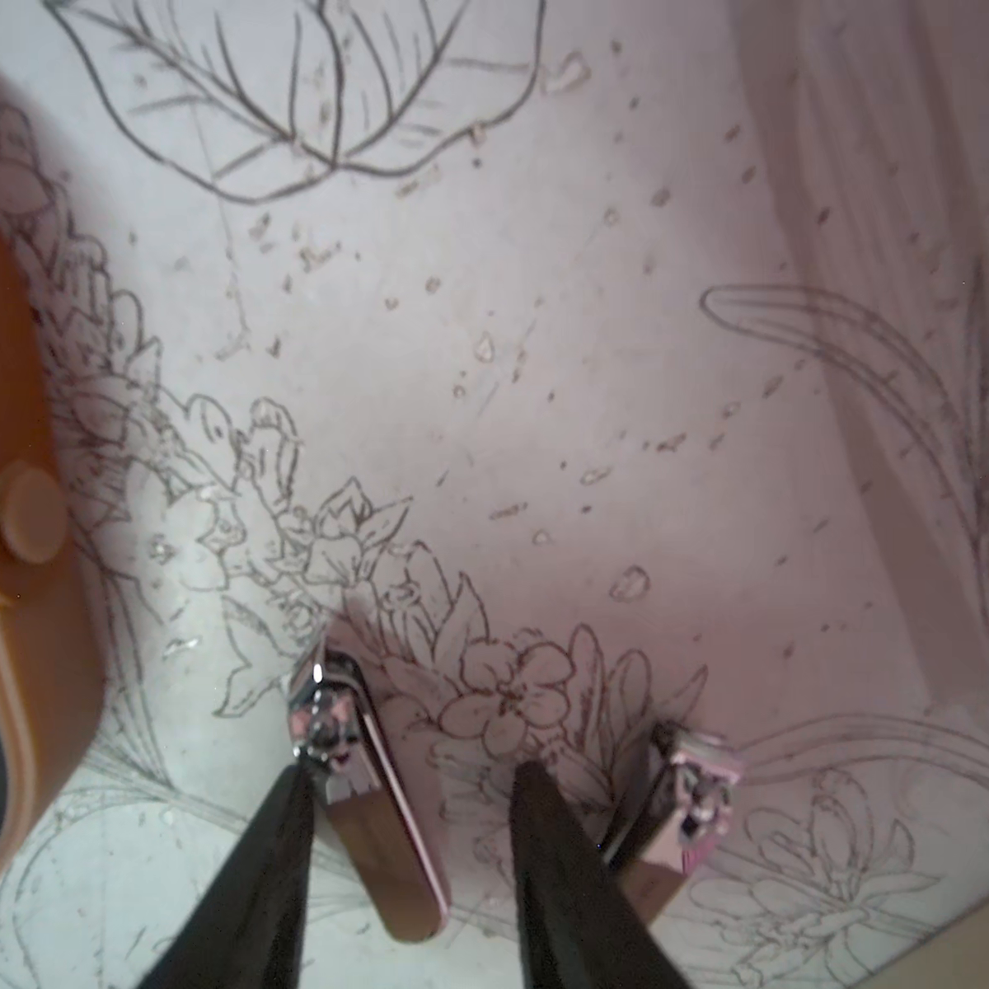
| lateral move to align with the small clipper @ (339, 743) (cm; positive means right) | -1.2 |
